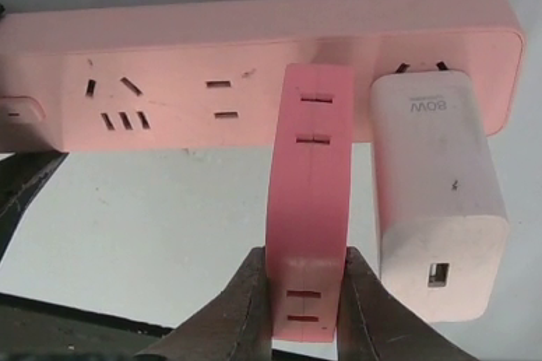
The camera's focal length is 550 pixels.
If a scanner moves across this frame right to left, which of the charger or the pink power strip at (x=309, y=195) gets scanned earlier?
the charger
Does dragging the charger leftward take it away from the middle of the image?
no
